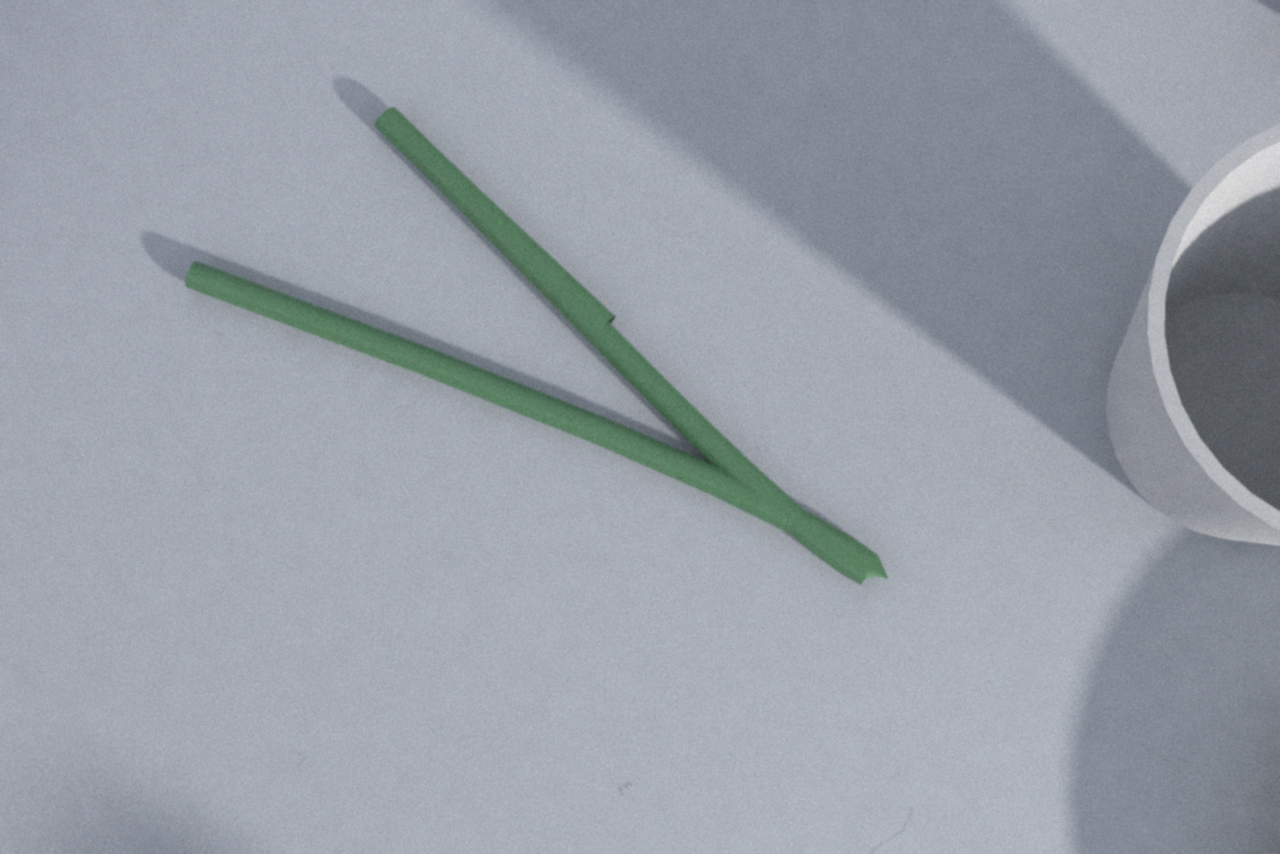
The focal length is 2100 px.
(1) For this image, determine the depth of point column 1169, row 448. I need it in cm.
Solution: Approximately 39.1 cm.
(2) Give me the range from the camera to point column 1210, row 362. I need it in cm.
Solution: That's 46.3 cm.
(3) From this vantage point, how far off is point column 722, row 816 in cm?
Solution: Maybe 45.2 cm.
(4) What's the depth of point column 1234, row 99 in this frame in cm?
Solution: Roughly 47.7 cm from the viewpoint.
